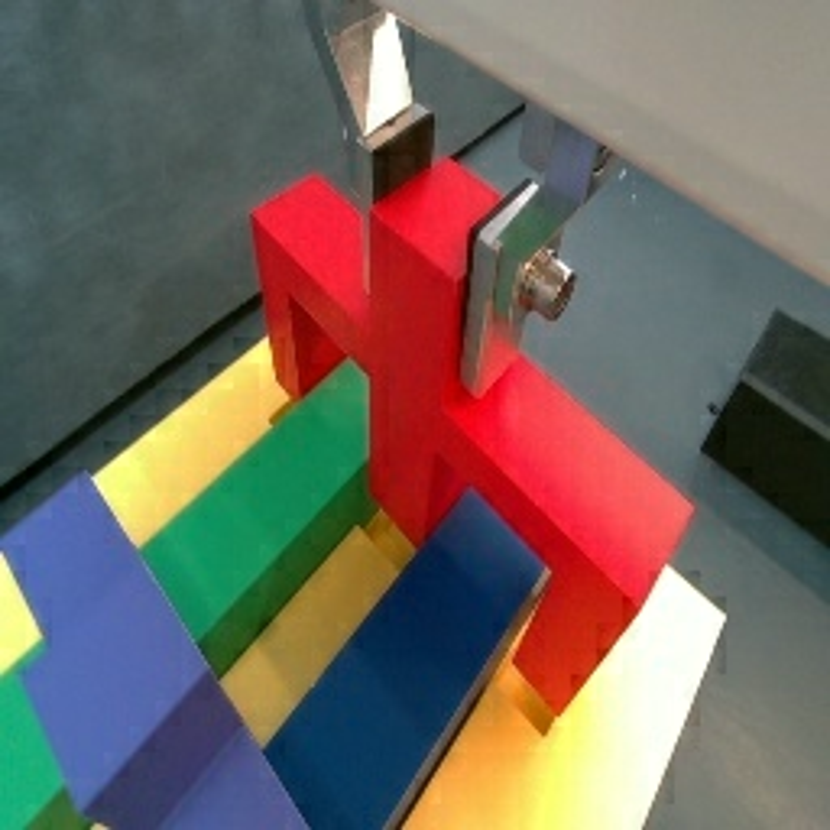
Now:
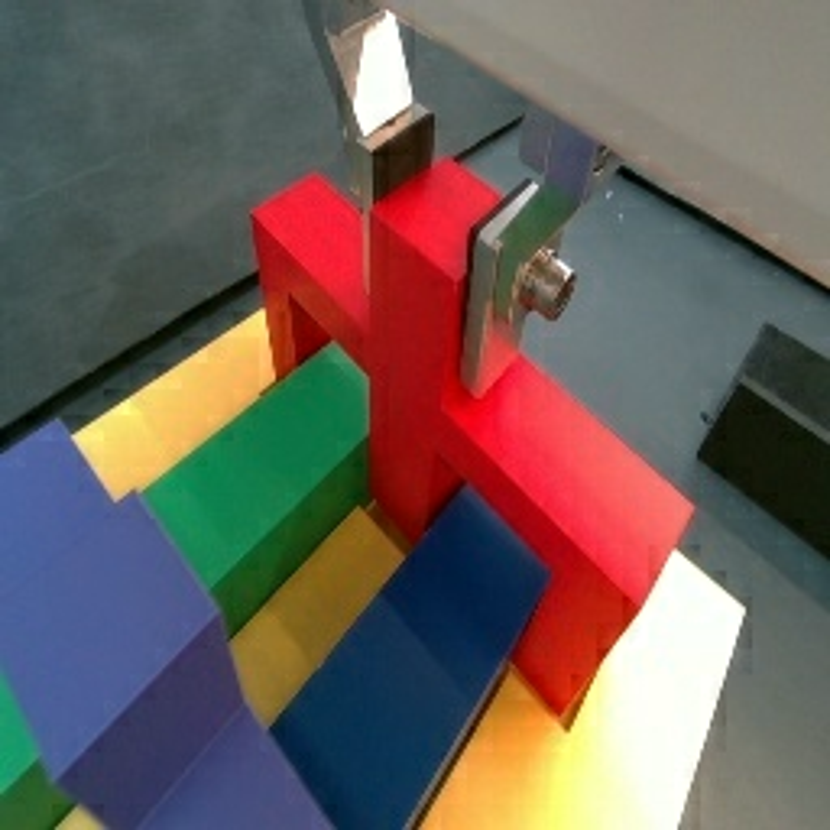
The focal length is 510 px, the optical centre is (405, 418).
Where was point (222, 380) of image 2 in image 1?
[234, 409]
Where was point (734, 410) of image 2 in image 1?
[735, 409]
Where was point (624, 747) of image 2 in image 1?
[596, 751]
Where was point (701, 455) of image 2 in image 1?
[706, 449]
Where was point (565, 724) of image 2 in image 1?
[544, 727]
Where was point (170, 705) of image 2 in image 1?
[174, 739]
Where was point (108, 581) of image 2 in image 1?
[121, 641]
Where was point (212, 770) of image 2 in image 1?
[216, 783]
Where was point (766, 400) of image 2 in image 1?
[766, 398]
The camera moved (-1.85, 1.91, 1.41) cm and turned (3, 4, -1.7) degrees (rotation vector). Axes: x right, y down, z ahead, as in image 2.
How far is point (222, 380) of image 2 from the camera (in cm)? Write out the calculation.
Same point in image 1: (234, 409)
Lens distortion: small, but non-square pixels can throw off triangulation
Depth: about 22.7 cm
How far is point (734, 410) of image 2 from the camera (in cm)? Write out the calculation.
Same point in image 1: (735, 409)
Lens distortion: small
Corrected for the turn = (735, 409) rotated by (-3, -4, 1.7) degrees = (687, 444)
Parallax in x = 687 - 734 = -47 px
Pixels from centre = 687 - 405 = 282 px
Depth = (focal length * move right - pixels from centre * move ahead) / parallax = (510 * (-1.85) - 282 * 1.41) / (-47) = (-943.5 - 397.62) / (-47) = -1341.12 / (-47) = 28.5 cm
